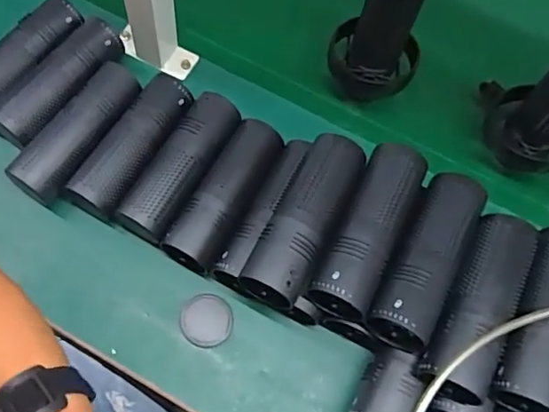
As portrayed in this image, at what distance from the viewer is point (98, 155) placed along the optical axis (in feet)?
1.75

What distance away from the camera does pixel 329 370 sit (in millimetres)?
523

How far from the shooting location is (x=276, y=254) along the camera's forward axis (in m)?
0.46

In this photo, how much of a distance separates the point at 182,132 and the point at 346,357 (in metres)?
0.28

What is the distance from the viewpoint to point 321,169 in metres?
0.51

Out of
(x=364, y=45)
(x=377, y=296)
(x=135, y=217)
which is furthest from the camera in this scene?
(x=364, y=45)

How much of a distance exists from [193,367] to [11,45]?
0.40 meters

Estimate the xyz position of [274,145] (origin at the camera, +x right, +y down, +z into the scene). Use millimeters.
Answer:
(0, -63, 561)

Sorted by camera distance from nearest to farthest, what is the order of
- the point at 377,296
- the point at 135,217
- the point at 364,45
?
the point at 377,296 → the point at 135,217 → the point at 364,45

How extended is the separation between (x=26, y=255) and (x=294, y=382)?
306mm

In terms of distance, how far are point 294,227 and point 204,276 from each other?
13.0 cm

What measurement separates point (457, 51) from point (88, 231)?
536 mm

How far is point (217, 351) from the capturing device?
51.6 centimetres

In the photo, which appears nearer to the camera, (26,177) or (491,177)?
(26,177)

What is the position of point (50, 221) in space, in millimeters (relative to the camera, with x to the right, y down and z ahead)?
(-238, 17, 554)

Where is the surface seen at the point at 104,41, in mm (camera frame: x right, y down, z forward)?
(-190, -183, 587)

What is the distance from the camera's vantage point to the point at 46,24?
0.58 metres

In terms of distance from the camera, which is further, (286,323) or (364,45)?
(364,45)

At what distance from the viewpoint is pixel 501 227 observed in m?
0.49

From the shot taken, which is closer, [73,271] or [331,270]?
[331,270]

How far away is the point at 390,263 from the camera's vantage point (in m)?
0.47

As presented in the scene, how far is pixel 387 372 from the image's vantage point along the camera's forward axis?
1.581ft

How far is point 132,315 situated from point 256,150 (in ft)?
0.69
